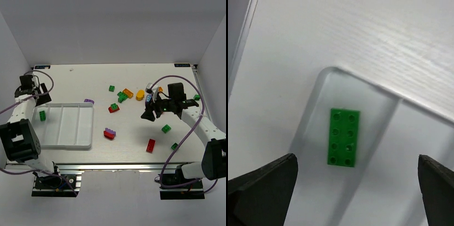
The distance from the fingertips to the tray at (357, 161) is 4.1 inches.
